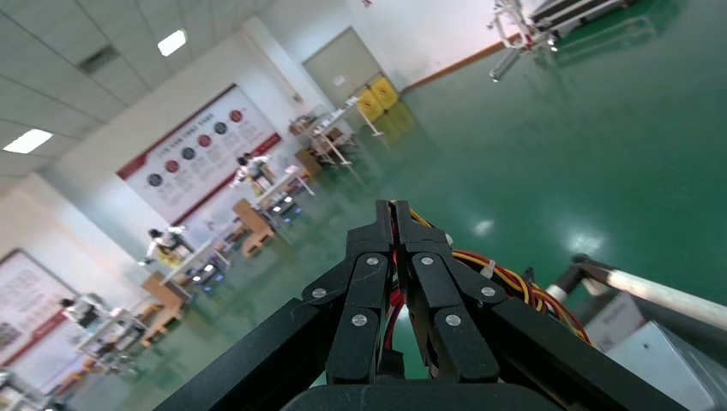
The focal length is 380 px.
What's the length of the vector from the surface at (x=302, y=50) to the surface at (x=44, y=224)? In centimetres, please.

585.4 centimetres

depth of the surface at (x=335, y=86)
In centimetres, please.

827.3 centimetres

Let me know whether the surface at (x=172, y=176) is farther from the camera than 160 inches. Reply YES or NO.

YES

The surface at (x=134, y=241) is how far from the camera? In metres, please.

7.235 metres

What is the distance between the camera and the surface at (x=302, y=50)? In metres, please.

8.006 metres

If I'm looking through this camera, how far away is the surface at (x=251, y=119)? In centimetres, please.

810.2 centimetres

